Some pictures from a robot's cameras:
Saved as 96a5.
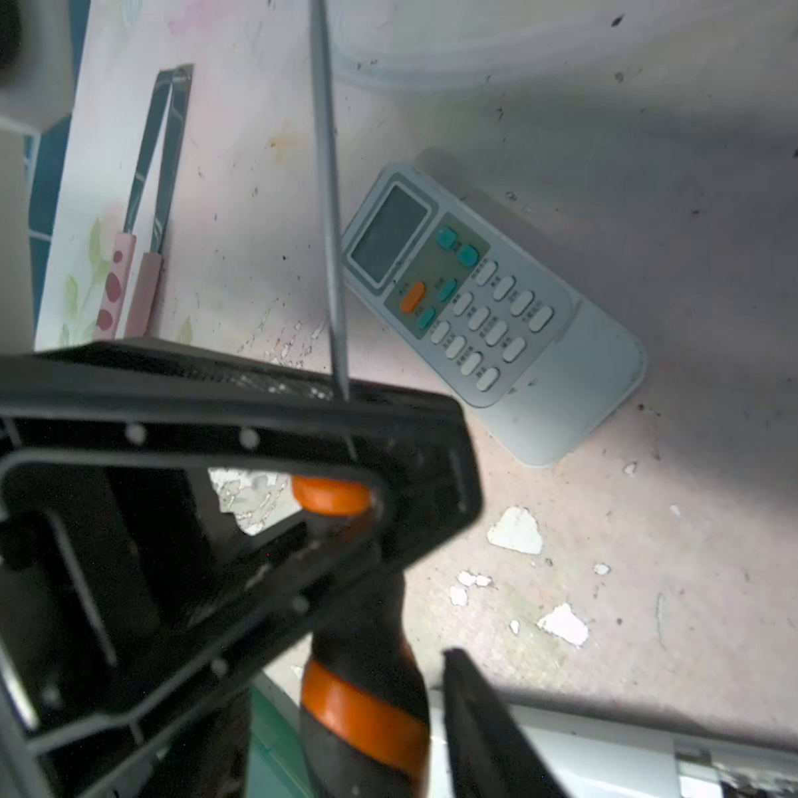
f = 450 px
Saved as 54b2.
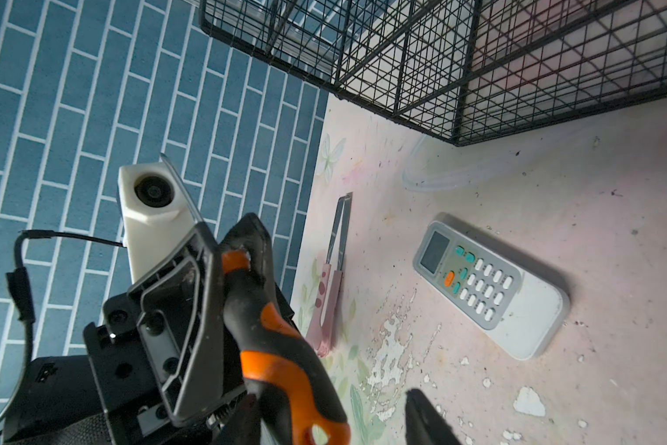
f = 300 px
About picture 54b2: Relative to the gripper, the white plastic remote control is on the right.
